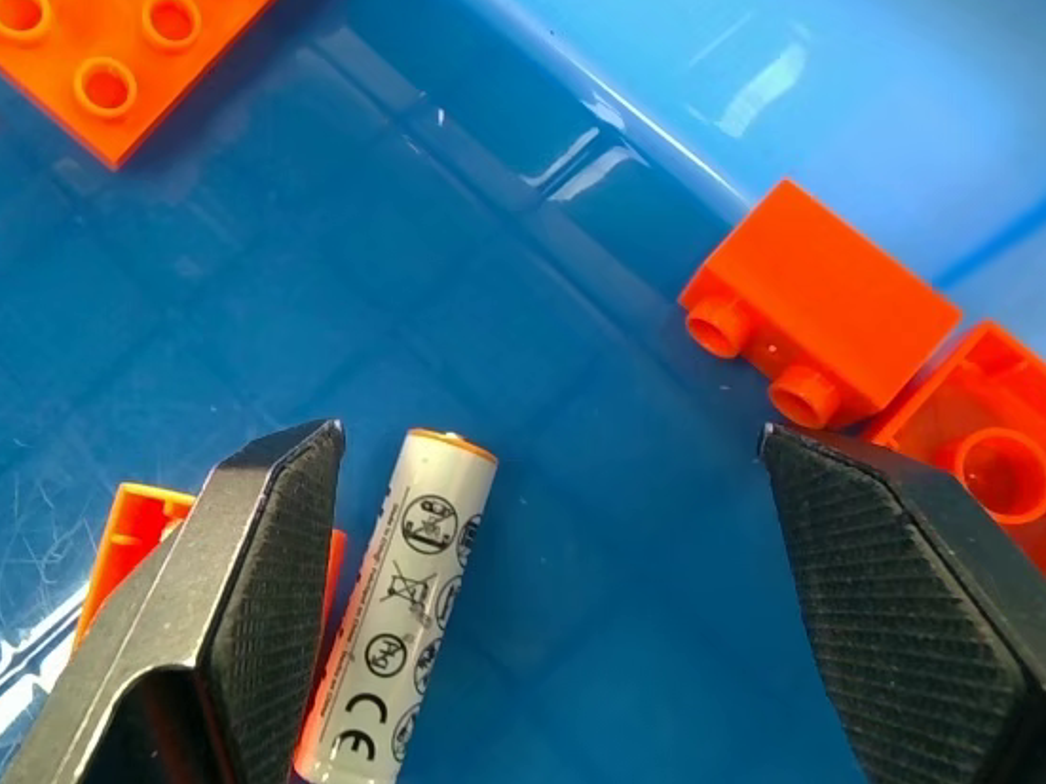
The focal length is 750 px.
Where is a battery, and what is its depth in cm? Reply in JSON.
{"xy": [399, 608], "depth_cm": 10.1}
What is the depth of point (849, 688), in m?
0.079
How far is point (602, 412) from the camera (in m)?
0.118
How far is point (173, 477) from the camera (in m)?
0.118
